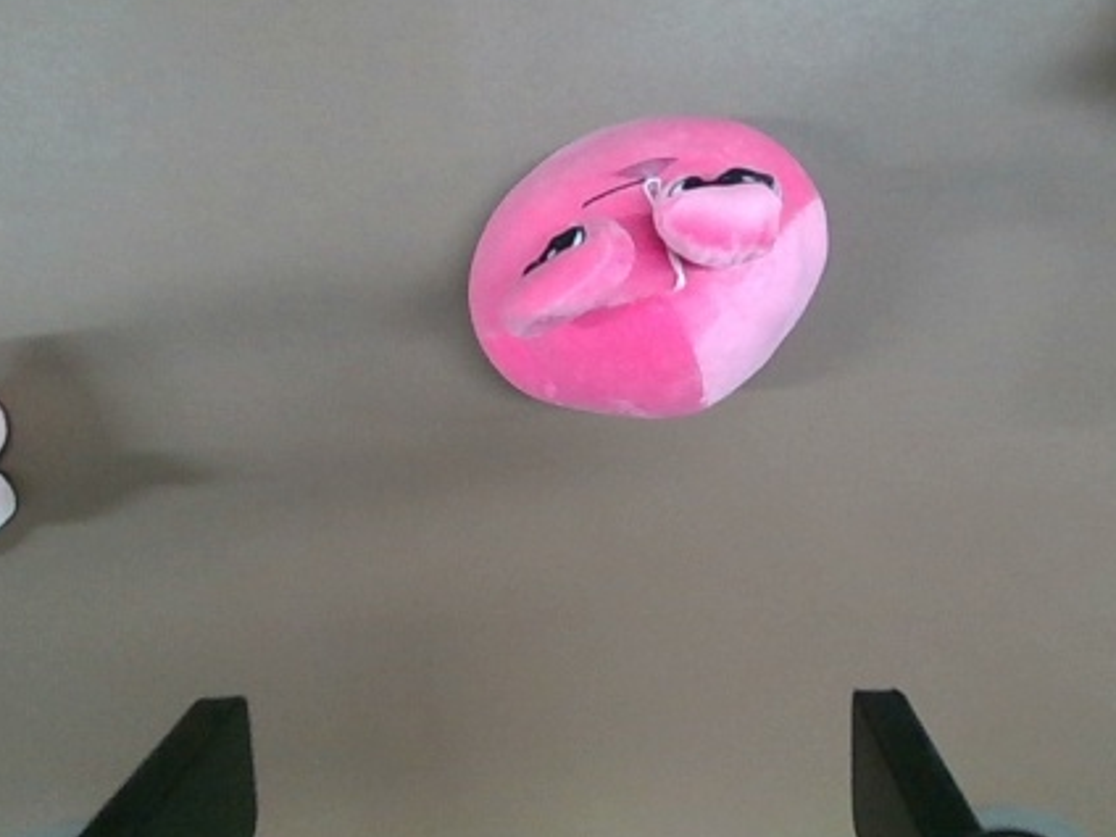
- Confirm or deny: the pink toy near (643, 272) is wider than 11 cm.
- yes
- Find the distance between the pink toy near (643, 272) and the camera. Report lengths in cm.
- 43.8 cm
